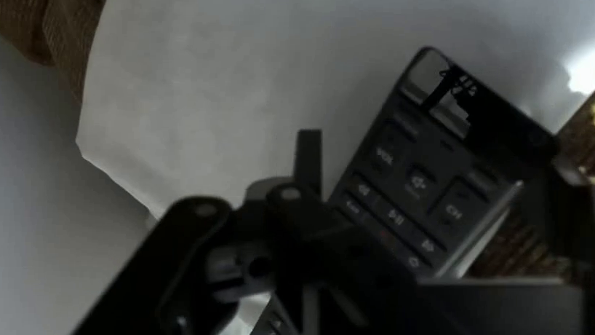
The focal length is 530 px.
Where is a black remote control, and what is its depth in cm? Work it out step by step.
Pixel: (455, 152)
Edges: (373, 123), (502, 218)
Span in pixels = sqrt((502 - 373)^2 + (218 - 123)^2) = 160 px
True span: about 4.7 cm
Distance from the camera = focal length * true span / span in pixels = 530 * 4.7 / 160 = 15.6 cm
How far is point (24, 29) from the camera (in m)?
0.330
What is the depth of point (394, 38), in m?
0.178
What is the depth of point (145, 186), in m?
0.250
